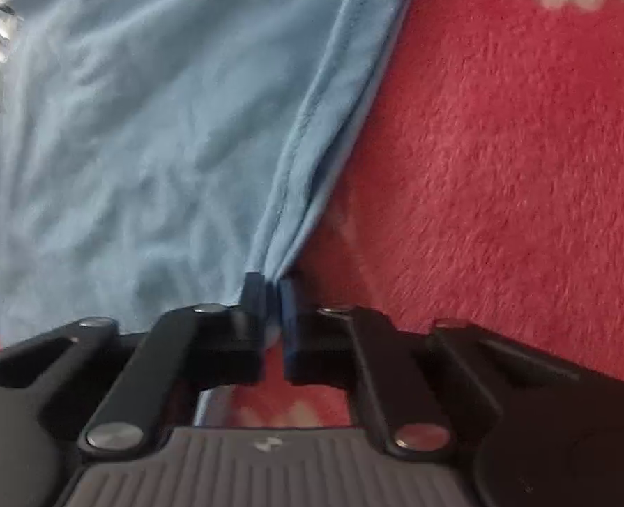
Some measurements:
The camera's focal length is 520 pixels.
[request] the depth at the surface at <496, 432>?
[reply] 2.4 inches.
[request] The surface at <137, 201>: how much farther than the surface at <516, 92>?
[reply] 3.6 inches.
[request] Could you estimate how far the surface at <468, 187> is from the camera?
[reply] 5.1 inches.
